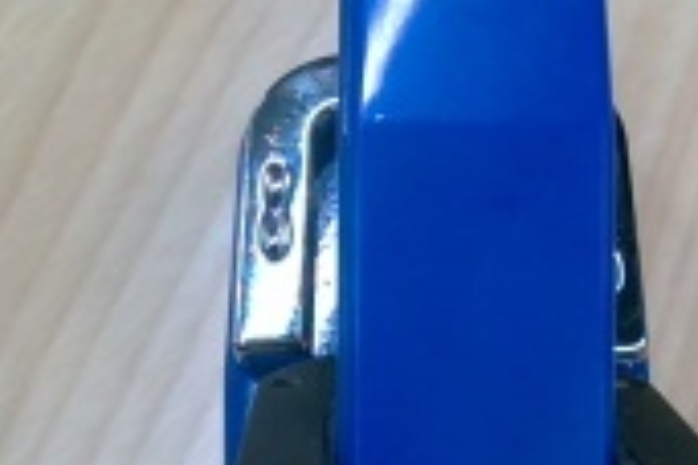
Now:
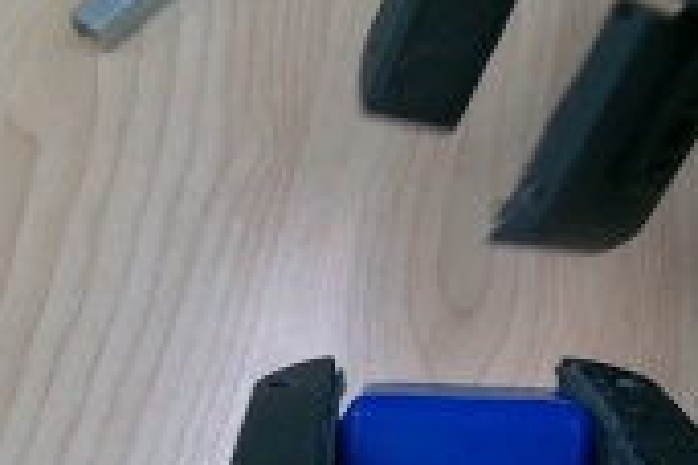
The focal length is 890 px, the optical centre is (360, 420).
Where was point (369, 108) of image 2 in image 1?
moved
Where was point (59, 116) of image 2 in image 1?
out of view
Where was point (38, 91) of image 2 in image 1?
out of view
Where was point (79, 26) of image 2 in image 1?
out of view
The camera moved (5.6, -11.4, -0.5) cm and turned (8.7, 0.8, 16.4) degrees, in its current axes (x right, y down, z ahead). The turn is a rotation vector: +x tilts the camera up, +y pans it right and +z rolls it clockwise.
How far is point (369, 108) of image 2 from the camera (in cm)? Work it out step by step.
Same point in image 1: it moved, so can't triangulate
Depth by eye ~ 17.1 cm
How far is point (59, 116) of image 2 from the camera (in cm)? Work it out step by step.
Same point in image 1: out of view, so can't triangulate
Depth by eye ~ 23.9 cm
